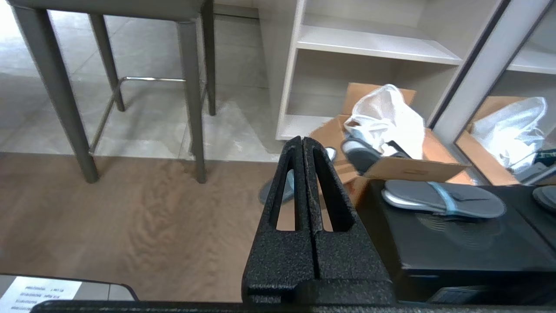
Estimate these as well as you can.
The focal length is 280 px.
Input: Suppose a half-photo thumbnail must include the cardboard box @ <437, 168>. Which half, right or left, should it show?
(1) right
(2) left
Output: 1
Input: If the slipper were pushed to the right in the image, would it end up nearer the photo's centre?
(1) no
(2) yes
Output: 1
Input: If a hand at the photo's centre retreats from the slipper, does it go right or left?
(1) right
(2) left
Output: 2
